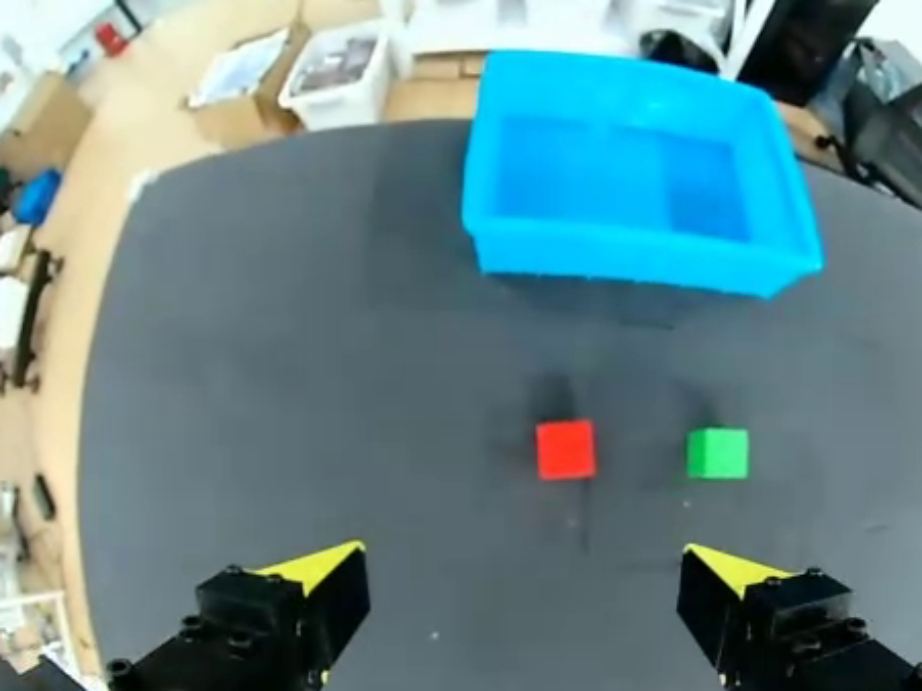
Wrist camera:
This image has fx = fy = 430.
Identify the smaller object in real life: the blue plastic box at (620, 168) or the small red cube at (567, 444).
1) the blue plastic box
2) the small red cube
2)
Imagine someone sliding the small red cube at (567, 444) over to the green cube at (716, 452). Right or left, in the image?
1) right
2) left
1)
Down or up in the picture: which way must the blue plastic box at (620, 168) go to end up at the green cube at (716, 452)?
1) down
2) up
1)
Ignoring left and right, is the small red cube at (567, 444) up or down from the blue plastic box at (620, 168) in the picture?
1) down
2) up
1)
